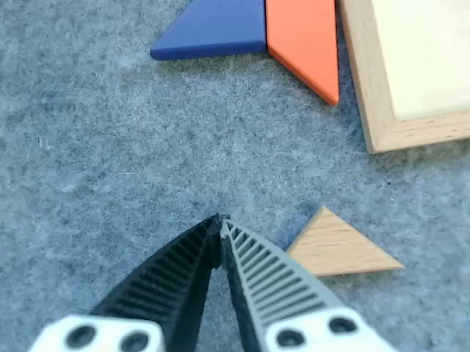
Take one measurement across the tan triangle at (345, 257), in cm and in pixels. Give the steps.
Actual size ≈ 1.7 cm
Endpoints: (333, 274), (363, 234)
Size in pixels = √((363 − 333)² + (274 − 234)²) = 50 px
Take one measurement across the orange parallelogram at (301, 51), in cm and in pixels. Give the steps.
Actual size ≈ 2.3 cm
Endpoints: (270, 53), (336, 50)
Size in pixels = √((336 − 270)² + (53 − 50)²) = 66 px
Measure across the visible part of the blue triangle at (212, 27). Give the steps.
Actual size ≈ 3.8 cm
Endpoints: (166, 31), (264, 23)
Size in pixels = √((264 − 166)² + (31 − 23)²) = 98 px
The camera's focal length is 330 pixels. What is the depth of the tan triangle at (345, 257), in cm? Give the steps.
Distance from the camera = focal length × actual size ÷ size in pixels = 330 × 1.7 ÷ 50 = 11.2 cm
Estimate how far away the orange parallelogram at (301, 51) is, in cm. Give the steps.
Distance from the camera = focal length × actual size ÷ size in pixels = 330 × 2.3 ÷ 66 = 11.5 cm
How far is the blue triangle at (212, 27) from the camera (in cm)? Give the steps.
Distance from the camera = focal length × actual size ÷ size in pixels = 330 × 3.8 ÷ 98 = 12.8 cm
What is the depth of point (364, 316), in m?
0.119
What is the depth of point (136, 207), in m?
0.133
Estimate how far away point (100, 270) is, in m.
0.133
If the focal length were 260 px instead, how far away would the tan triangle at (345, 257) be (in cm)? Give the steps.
Distance from the camera = focal length × actual size ÷ size in pixels = 260 × 1.7 ÷ 50 = 8.8 cm
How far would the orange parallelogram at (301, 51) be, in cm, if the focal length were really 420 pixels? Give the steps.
Distance from the camera = focal length × actual size ÷ size in pixels = 420 × 2.3 ÷ 66 = 14.6 cm
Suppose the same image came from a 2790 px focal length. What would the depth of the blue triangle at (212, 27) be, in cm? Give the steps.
Distance from the camera = focal length × actual size ÷ size in pixels = 2790 × 3.8 ÷ 98 = 108.2 cm
